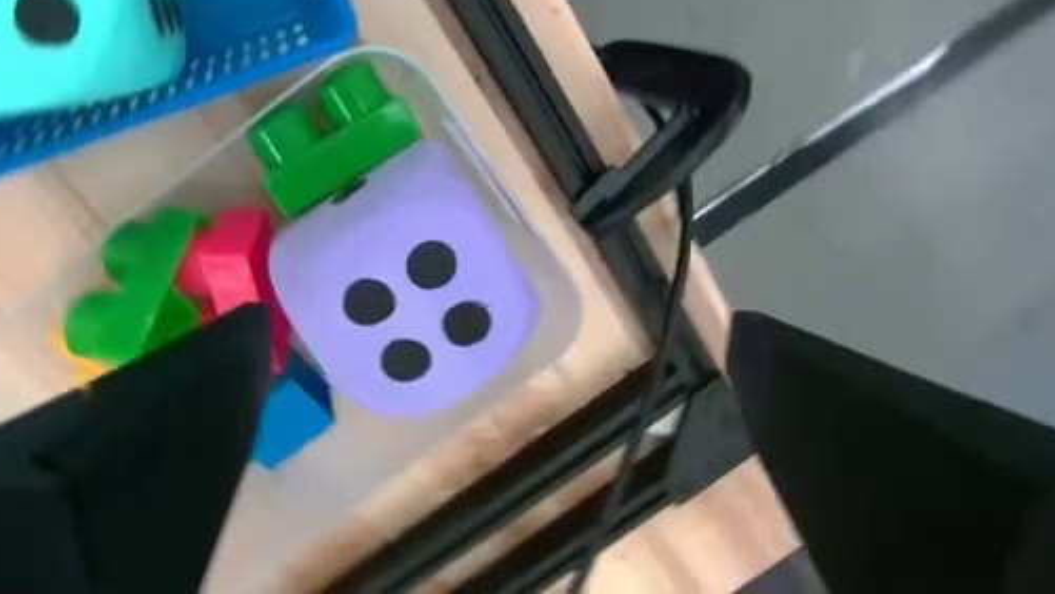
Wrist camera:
Q1. How far should the jaws open to grab the purple dice? Round it.
A1. Approximately 8 cm.

Q2. Seen from the camera, which is farther off, the small blue basket or the purple dice?
A2. The small blue basket.

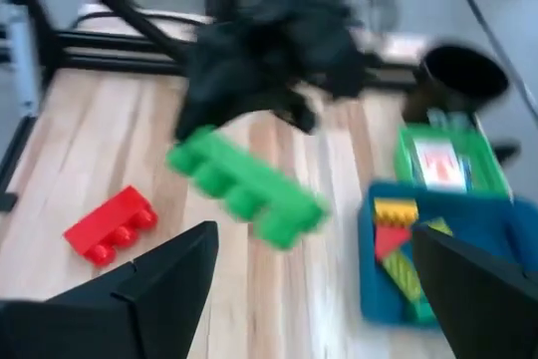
Q3. How far should the jaws open to grab the long green brick at column 266, row 198? Round it.
A3. Approximately 4 cm.

Q4. Seen from the camera, which is farther off, the long green brick at column 266, row 198 or the green basket?
A4. The green basket.

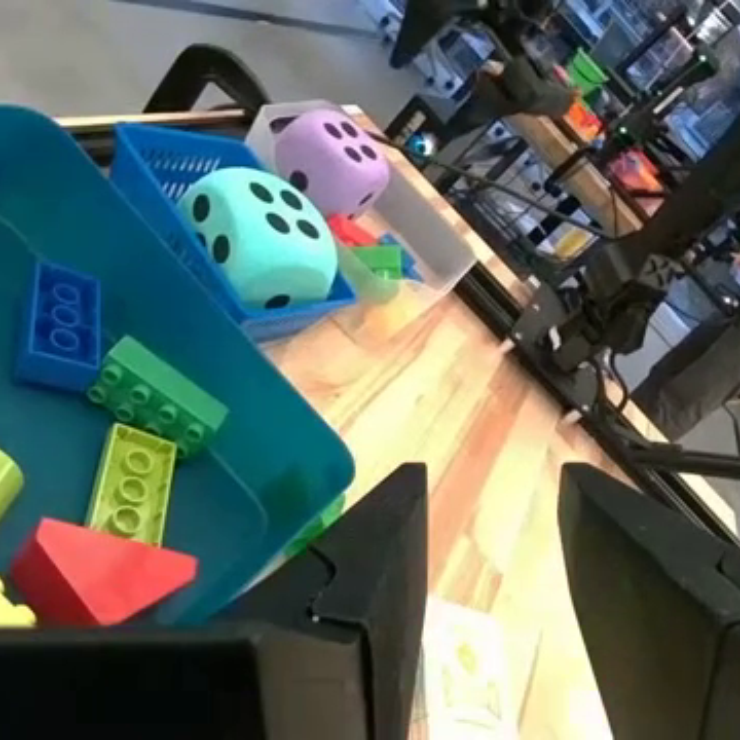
Q5. How far should the jaws open to grab the green brick at column 157, row 401? Round it.
A5. Approximately 3 cm.

Q6. Seen from the camera, which is farther off, the blue basket at column 165, row 157 or the green brick at column 157, row 401?
A6. The blue basket.

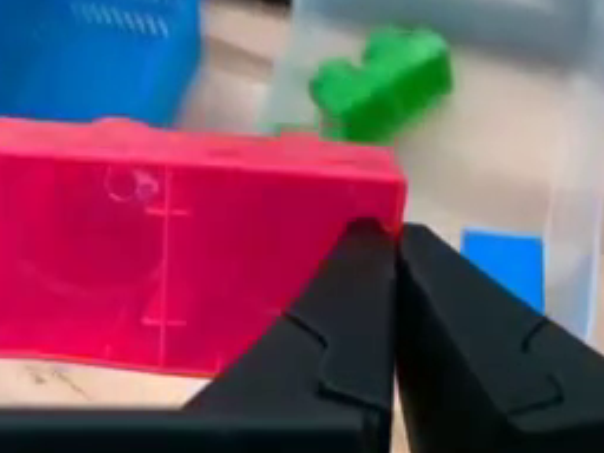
Q7. Seen from the camera, which is farther off, the blue tray at column 69, row 46 or the green brick at column 373, row 95?
A7. The blue tray.

